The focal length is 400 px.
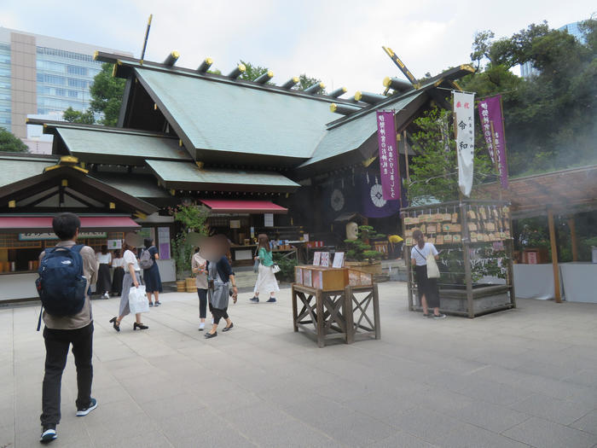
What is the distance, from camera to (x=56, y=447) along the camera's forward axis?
2.98 m

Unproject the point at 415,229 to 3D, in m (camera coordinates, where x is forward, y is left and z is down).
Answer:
(7.73, -2.29, 0.10)

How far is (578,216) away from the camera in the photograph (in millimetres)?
10711

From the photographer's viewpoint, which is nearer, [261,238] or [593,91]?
[261,238]

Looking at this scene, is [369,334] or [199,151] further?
[199,151]

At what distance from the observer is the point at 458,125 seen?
24.1 feet

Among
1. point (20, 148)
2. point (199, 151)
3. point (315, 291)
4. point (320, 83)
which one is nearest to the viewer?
point (315, 291)

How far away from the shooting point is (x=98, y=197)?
12672mm

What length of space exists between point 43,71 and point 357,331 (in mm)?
85025

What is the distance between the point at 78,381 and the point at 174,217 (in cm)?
1192

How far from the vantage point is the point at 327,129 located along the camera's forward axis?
19922mm

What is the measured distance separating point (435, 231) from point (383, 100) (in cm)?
1128

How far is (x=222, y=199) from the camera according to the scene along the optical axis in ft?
51.0

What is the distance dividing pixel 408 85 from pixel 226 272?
44.0 feet

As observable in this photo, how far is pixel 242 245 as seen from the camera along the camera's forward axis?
16281mm

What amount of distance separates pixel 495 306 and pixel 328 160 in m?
9.38

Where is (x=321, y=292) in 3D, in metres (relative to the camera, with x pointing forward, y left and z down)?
(5.59, -0.33, 0.96)

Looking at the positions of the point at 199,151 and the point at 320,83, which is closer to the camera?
the point at 199,151

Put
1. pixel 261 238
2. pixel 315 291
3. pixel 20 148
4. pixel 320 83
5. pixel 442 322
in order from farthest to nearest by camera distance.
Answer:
pixel 20 148 → pixel 320 83 → pixel 261 238 → pixel 442 322 → pixel 315 291

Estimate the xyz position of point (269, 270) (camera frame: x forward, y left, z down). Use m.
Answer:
(10.13, 0.73, 1.20)

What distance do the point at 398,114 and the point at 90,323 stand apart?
14.1m

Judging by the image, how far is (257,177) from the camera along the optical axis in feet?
53.2

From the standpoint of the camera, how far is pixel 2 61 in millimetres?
63906
